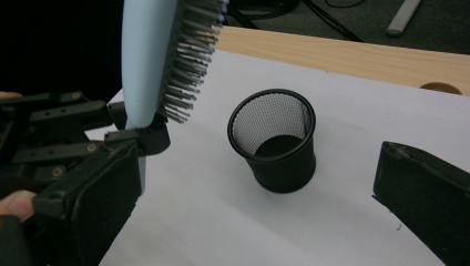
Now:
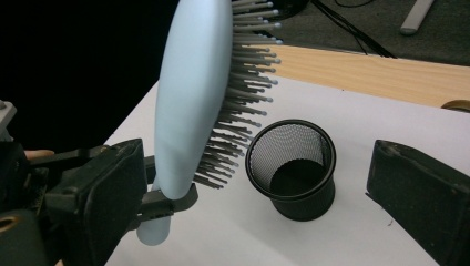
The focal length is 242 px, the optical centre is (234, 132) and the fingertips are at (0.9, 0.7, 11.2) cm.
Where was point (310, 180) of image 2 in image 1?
[290, 145]
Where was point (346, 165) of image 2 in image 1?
[327, 141]
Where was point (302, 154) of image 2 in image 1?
[285, 128]
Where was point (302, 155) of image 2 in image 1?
[285, 130]
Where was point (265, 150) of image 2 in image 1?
[249, 120]
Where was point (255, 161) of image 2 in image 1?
[238, 128]
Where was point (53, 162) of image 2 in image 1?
[21, 103]
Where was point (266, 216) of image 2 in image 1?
[246, 187]
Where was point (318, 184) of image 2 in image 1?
[297, 146]
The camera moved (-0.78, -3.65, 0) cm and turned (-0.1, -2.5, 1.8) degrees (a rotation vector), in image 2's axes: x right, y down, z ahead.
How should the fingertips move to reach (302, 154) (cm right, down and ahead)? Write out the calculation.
In image 1: (285, 128)
Lens distortion: small
Without the rotation = (285, 128) rotated by (0.1, 2.5, -1.8) degrees = (296, 126)
Parallax in y = 126 - 154 = -28 px
Pixels from centre = 126 - 132 = -6 px
Depth = (focal length · move down - pixels from centre · move ahead) / parallax = (242 · (-3.65) - (-6) · 0) / (-28) = (-883.3 - 0) / (-28) = -883.3 / (-28) = 31.5 cm
Right of the camera = (x - centre x) · depth / focal length = (302 - 234) · 31.5 / 242 = 8.9 cm
Down from the camera = (y - centre y) · depth / focal length = (154 - 132) · 31.5 / 242 = 2.9 cm
From the fingertips = (right, down, depth) - fingertips = (8.9, 2.9, 31.5) - (0.9, 0.7, 11.2) = (8.0, 2.2, 20.3) cm
Between the fingers? no
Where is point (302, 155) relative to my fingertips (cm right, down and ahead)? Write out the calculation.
In image 1: (285, 130)
Lens distortion: small
Without the rotation = (285, 130) rotated by (0.1, 2.5, -1.8) degrees = (296, 128)
Parallax in y = 128 - 155 = -27 px
Pixels from centre = 128 - 132 = -4 px
Depth = (focal length · move down - pixels from centre · move ahead) / parallax = (242 · (-3.65) - (-4) · 0) / (-27) = (-883.3 - 0) / (-27) = -883.3 / (-27) = 32.7 cm
Right of the camera = (x - centre x) · depth / focal length = (302 - 234) · 32.7 / 242 = 9.2 cm
Down from the camera = (y - centre y) · depth / focal length = (155 - 132) · 32.7 / 242 = 3.1 cm
From the fingertips = (right, down, depth) - fingertips = (9.2, 3.1, 32.7) - (0.9, 0.7, 11.2) = (8.3, 2.4, 21.5) cm
Between the fingers? no
